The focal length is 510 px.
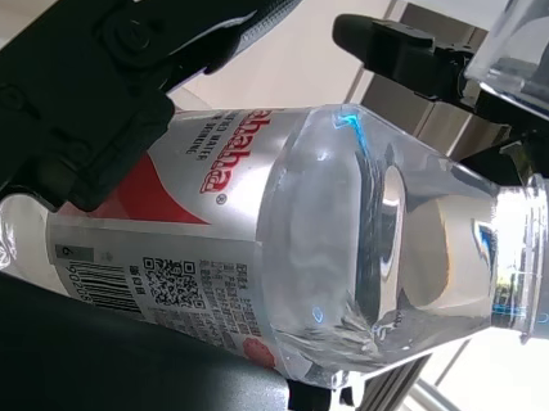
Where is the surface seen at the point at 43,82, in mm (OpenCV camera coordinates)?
(-35, -18, 76)

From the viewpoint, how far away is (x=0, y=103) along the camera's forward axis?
0.237 feet

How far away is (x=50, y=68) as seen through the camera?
77mm

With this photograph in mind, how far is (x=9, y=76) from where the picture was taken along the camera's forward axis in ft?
0.24

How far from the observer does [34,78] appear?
7.5 cm

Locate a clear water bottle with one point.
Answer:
[322,243]

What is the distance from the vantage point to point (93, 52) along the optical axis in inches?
3.18

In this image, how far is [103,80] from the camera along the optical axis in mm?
81

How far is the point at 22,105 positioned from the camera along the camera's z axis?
7.4 centimetres

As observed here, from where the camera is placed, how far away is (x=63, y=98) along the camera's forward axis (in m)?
0.08
